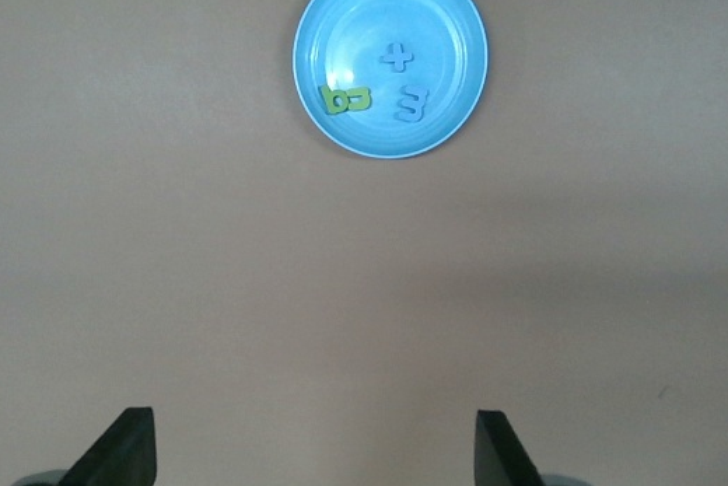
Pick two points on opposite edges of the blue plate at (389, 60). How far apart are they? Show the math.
Real span ≈ 19.8 cm
Edge pixels: (293, 57), (486, 57)
Span in pixels = 486 - 293 = 193 px
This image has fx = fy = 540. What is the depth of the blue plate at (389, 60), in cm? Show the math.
Depth = focal length · real span / span in pixels = 540 · 19.8 / 193 = 55.4 cm
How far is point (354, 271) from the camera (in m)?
0.619
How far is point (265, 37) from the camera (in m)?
0.577
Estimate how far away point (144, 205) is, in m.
0.613
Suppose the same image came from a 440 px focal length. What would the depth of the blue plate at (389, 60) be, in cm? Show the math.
Depth = focal length · real span / span in pixels = 440 · 19.8 / 193 = 45.1 cm
